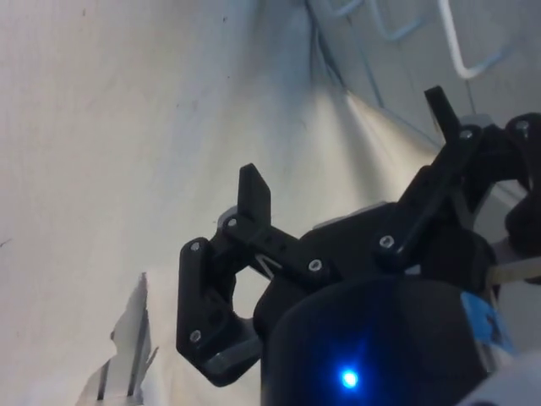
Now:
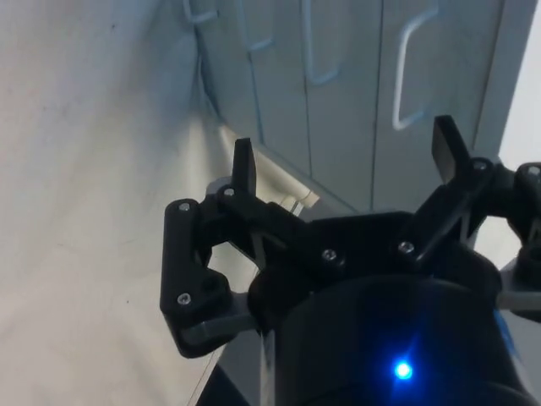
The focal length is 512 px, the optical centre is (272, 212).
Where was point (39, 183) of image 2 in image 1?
[186, 170]
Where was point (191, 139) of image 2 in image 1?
[320, 111]
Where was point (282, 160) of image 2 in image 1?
[402, 122]
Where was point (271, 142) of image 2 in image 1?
[389, 104]
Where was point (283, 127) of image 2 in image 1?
[393, 87]
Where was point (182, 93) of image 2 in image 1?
[301, 68]
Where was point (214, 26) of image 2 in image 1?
out of view
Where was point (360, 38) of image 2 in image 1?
out of view
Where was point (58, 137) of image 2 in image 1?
[194, 128]
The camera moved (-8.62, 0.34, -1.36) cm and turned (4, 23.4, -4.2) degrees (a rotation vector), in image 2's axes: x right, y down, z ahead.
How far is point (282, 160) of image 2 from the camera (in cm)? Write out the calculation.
In image 1: (402, 122)
Lens distortion: small
Without the rotation = (402, 122) rotated by (-4, -23.4, 4.2) degrees = (194, 162)
Disparity in x = 194 - 282 = -88 px
Pixels from centre = 194 - 272 = -78 px
Depth = (focal length · move right - pixels from centre · move ahead) / disparity = (512 · (-8.62) - (-78) · (-1.36)) / (-88) = (-4413.44 - 106.08) / (-88) = -4519.52 / (-88) = 51.4 cm
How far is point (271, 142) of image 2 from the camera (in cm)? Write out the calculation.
In image 1: (389, 104)
Lens distortion: small
Without the rotation = (389, 104) rotated by (-4, -23.4, 4.2) degrees = (183, 143)
Disparity in x = 183 - 271 = -88 px
Pixels from centre = 183 - 272 = -89 px
Depth = (focal length · move right - pixels from centre · move ahead) / disparity = (512 · (-8.62) - (-89) · (-1.36)) / (-88) = (-4413.44 - 121.04) / (-88) = -4534.48 / (-88) = 51.5 cm
